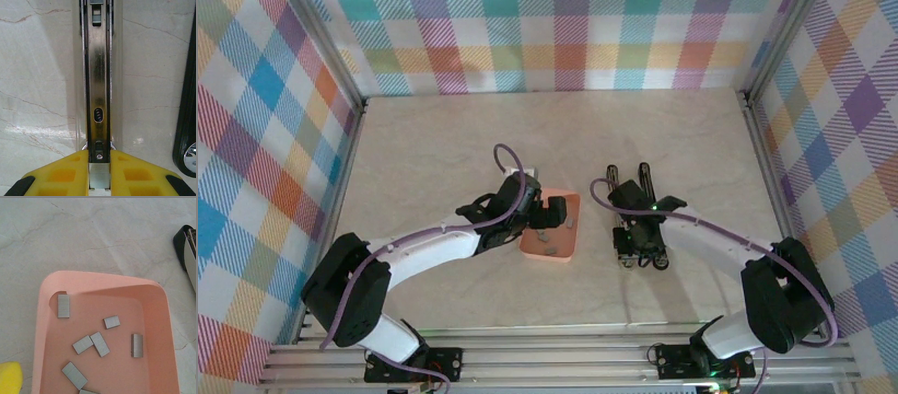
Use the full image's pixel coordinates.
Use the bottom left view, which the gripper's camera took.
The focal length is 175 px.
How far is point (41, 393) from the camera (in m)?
0.165
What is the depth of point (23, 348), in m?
0.172
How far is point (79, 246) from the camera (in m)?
0.223
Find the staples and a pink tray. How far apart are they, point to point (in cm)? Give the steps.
Staples: at (99, 343), depth ≈ 19.1 cm
Pink tray: at (101, 278), depth ≈ 17.5 cm
Difference across the image ≈ 6.9 cm
Depth difference = 19.1 − 17.5 = 1.6 cm
Distance = √(difference across the image² + depth difference²) = √(6.9² + 1.6²) = 7.1 cm
